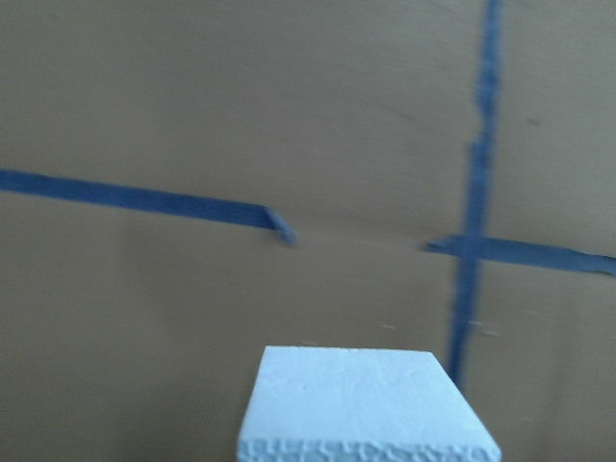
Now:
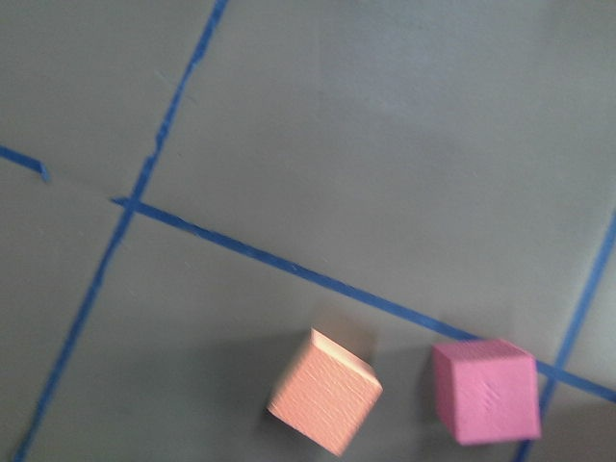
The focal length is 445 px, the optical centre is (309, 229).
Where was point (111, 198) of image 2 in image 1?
[426, 244]
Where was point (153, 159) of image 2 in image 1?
[485, 145]
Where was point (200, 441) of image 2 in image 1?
out of view
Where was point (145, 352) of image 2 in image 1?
out of view
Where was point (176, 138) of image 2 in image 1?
[522, 93]
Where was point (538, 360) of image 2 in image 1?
out of view
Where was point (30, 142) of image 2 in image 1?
[237, 178]
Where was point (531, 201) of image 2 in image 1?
out of view
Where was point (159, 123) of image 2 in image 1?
[480, 74]
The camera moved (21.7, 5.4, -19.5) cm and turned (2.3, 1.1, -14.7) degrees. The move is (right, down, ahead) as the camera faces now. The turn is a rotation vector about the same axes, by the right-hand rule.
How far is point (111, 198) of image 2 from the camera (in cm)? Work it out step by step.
In image 1: (426, 244)
Lens distortion: small
With the camera's turn undone = (426, 244) rotated by (-2.3, -1.1, 14.7) degrees = (408, 290)
Shift in x = 408 - 111 = 297 px
Pixels from centre = 408 - 309 = 99 px
Depth = (focal length * move right - pixels from centre * move ahead) / shift = (445 * 21.7 - 99 * (-19.5)) / 297 = (9656.5 - (-1930.5)) / 297 = 11587 / 297 = 39.0 cm
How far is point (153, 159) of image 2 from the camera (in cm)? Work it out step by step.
In image 1: (485, 145)
Lens distortion: small
With the camera's turn undone = (485, 145) rotated by (-2.3, -1.1, 14.7) degrees = (488, 209)
Shift in x = 488 - 153 = 335 px
Pixels from centre = 488 - 309 = 179 px
Depth = (focal length * move right - pixels from centre * move ahead) / shift = (445 * 21.7 - 179 * (-19.5)) / 335 = (9656.5 - (-3490.5)) / 335 = 13147 / 335 = 39.2 cm
